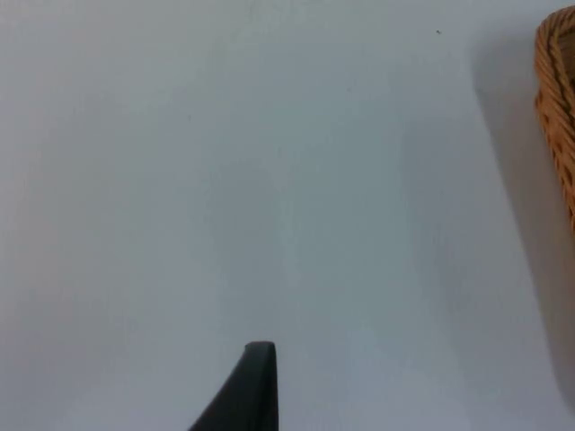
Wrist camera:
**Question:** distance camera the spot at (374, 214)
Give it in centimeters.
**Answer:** 40.8 centimeters

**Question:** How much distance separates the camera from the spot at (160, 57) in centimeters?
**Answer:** 44.3 centimeters

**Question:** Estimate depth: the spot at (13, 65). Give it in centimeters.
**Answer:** 43.8 centimeters

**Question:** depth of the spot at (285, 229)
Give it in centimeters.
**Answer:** 40.4 centimeters

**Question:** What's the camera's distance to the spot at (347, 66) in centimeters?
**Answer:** 44.4 centimeters

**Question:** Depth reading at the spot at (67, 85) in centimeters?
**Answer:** 43.4 centimeters

